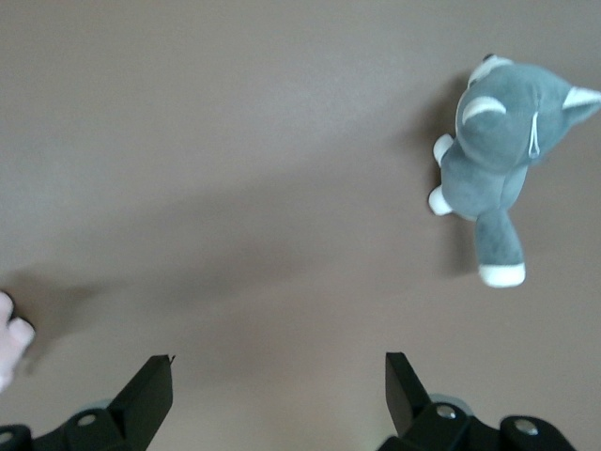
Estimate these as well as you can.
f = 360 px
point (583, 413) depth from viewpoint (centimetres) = 63.0
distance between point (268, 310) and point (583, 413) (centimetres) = 58.2
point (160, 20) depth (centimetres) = 46.6
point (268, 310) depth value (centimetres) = 56.5
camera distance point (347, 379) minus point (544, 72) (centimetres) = 22.8
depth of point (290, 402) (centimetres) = 60.5
